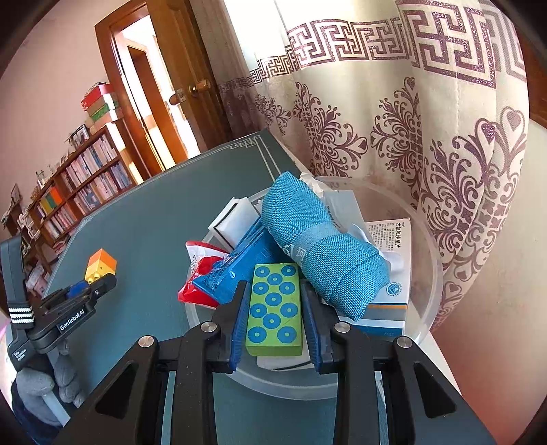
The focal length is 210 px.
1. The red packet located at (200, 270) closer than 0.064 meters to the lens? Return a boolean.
False
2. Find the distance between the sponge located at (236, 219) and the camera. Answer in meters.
0.194
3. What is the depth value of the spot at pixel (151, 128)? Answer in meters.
1.340
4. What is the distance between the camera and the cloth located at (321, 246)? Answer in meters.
0.112
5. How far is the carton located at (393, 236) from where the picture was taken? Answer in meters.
0.158
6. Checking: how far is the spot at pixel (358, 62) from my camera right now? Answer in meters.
0.149
